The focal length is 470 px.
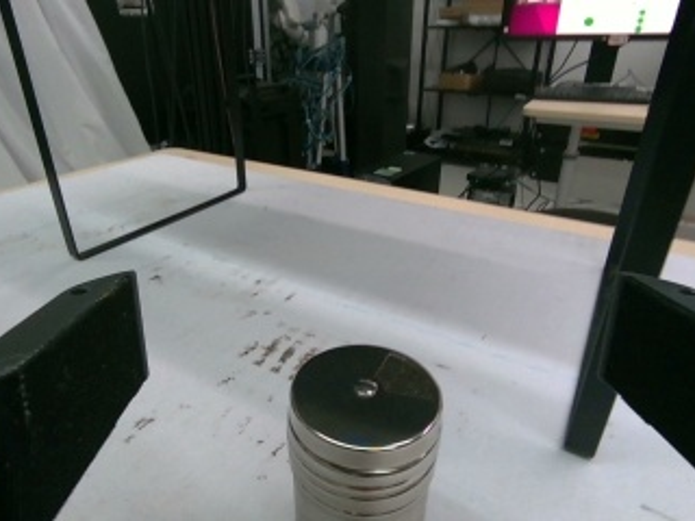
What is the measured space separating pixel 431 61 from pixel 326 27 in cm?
108.6

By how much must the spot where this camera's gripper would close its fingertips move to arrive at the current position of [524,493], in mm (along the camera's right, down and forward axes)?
(65, 85, 74)

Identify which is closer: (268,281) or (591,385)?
(591,385)

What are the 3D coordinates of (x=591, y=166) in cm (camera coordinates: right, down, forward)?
(80.3, -31.1, 158.3)

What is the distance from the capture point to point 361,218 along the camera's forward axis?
17.45 inches

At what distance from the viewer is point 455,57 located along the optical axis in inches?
124.50

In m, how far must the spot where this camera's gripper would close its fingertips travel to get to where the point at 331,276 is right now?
0.231

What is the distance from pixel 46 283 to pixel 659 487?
37.4 centimetres

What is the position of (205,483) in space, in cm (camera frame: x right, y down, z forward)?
(-5.8, 9.0, 18.8)

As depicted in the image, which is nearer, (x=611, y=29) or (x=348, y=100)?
(x=611, y=29)

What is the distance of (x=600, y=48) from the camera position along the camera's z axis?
1.484m

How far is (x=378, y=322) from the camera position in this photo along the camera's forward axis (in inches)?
11.45

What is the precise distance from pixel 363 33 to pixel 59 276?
7.573 ft

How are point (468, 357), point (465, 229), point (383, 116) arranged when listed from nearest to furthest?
1. point (468, 357)
2. point (465, 229)
3. point (383, 116)

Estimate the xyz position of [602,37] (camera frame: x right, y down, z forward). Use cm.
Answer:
(74.3, -65.0, 139.8)

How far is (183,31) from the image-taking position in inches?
52.22

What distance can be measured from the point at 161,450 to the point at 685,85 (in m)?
0.229

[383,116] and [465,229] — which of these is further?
[383,116]

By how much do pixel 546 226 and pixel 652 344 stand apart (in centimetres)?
36.9

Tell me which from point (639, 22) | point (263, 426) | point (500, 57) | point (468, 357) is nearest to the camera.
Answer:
point (263, 426)

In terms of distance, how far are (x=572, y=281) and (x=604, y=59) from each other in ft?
4.797

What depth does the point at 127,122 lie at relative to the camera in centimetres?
183.0

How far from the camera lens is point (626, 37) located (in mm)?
1366

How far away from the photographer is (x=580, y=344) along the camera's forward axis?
0.902ft

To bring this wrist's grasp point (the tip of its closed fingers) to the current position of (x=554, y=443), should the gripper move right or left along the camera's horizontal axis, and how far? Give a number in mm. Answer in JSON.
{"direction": "right", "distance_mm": 86}

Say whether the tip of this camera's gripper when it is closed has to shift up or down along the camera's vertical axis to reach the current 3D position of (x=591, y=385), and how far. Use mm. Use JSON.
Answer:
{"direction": "down", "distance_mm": 42}

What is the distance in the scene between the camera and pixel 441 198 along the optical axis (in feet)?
1.790
